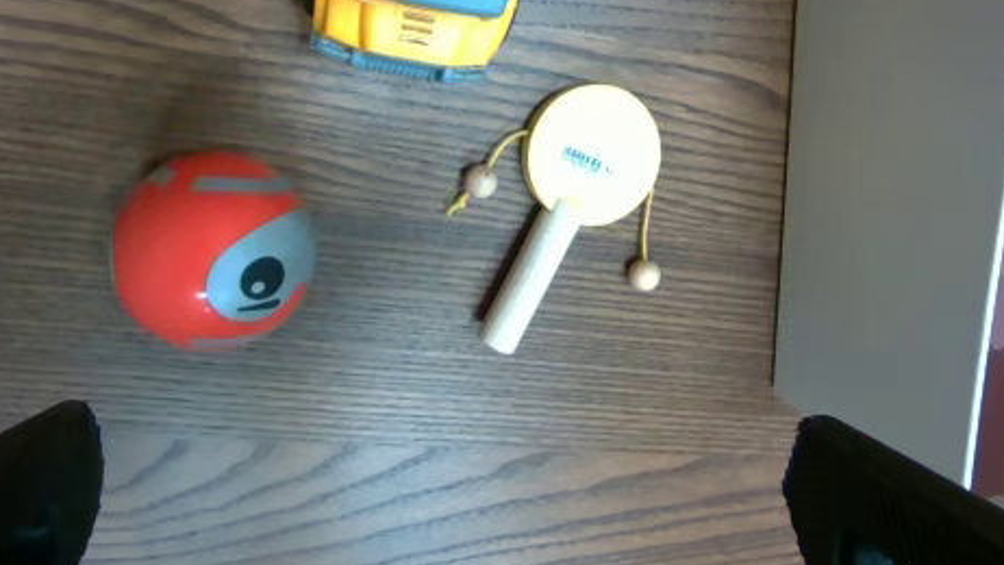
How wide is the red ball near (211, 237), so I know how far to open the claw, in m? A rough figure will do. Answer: 0.05 m
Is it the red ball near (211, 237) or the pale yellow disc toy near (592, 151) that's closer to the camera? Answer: The red ball
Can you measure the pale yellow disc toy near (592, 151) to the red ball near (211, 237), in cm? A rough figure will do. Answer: 13 cm
